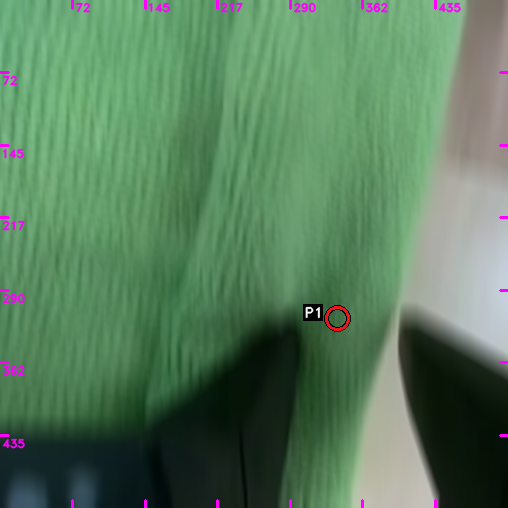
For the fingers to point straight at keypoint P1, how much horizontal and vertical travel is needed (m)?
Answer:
0.001 metres left; 0.005 metres up.
